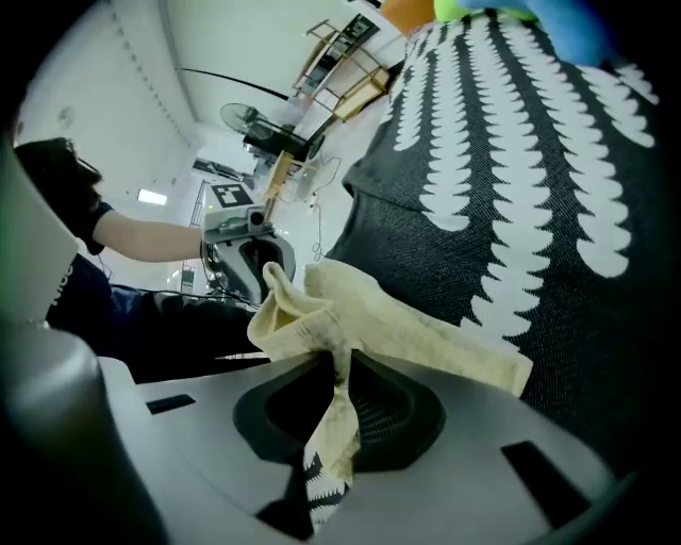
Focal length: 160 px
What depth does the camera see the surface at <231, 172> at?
Approx. 331.8 cm.
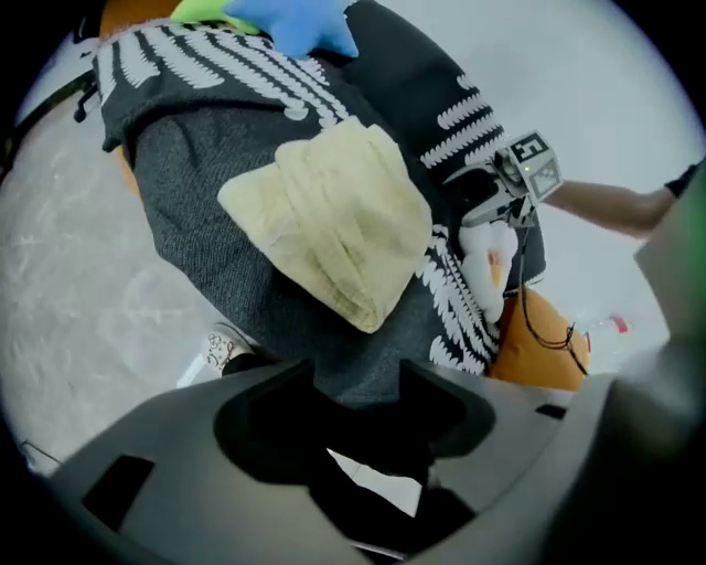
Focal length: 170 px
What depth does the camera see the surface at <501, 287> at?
Approx. 43.1 cm.
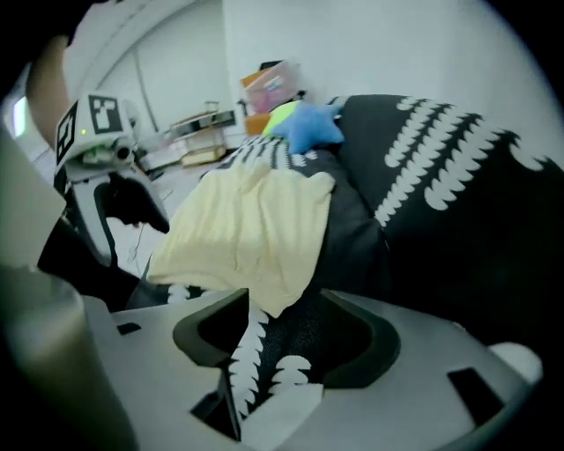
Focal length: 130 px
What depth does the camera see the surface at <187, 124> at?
Approx. 159.5 cm.
